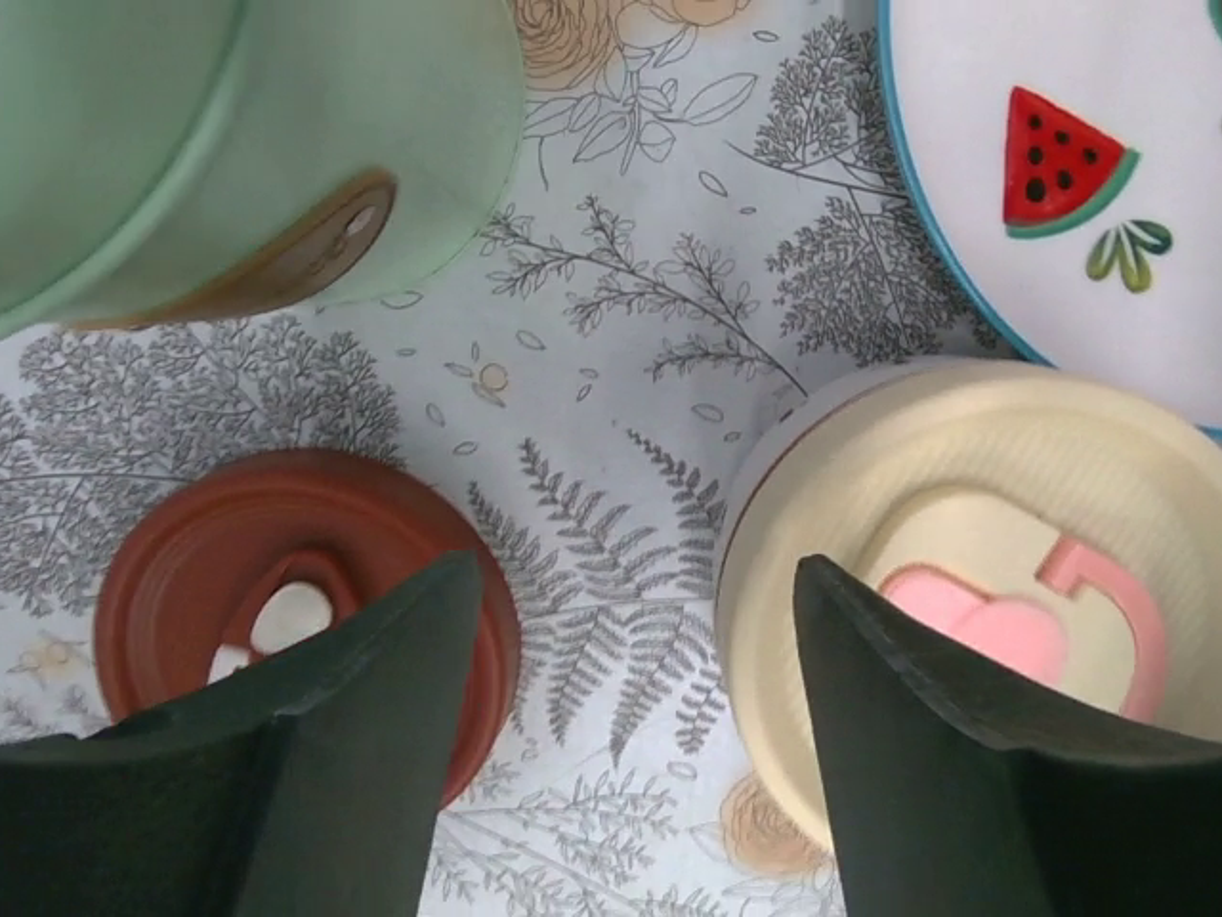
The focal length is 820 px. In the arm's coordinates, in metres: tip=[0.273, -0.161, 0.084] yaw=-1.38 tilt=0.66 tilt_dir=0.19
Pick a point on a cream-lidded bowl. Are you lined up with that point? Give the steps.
Cream-lidded bowl: at (1047, 516)
Spot straight below the gripper: (641, 475)
Gap right in the picture ≈ 0.082 m
Gap up in the picture ≈ 0.006 m (measured parallel to the ground, though from here the point appears below the landing spot)
Picture right, in the arm's axes = (cos(yaw), sin(yaw)) = (cos(-1.38), sin(-1.38)) = (0.190, -0.982)
Picture up, in the arm's axes = (-sin(yaw), cos(yaw)) = (0.982, 0.190)
Move = gap right · picture right + gap up · picture up = 0.082 · (0.190, -0.982) + 0.006 · (0.982, 0.190) = (0.021, -0.079) m
New position = tip + move = (0.273, -0.161) + (0.021, -0.079) = (0.294, -0.240) m
Length of the move = √(0.021² + (-0.079)²) = 0.082 m
Lined up (within 0.02 m)? 0.082 ≥ 0.02, so no
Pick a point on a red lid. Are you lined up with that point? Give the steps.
Red lid: at (310, 516)
Spot straight below the gripper: (641, 475)
Gap right in the picture ≈ -0.086 m
Gap up in the picture ≈ -0.009 m
Picture right, in the arm's axes = (cos(yaw), sin(yaw)) = (cos(-1.38), sin(-1.38)) = (0.190, -0.982)
Picture up, in the arm's axes = (-sin(yaw), cos(yaw)) = (0.982, 0.190)
Move = gap right · picture right + gap up · picture up = -0.086 · (0.190, -0.982) + (-0.009) · (0.982, 0.190) = (-0.025, 0.083) m
New position = tip + move = (0.273, -0.161) + (-0.025, 0.083) = (0.248, -0.078) m
Length of the move = √((-0.025)² + 0.083²) = 0.087 m
Lined up (within 0.02 m)? 0.087 ≥ 0.02, so no
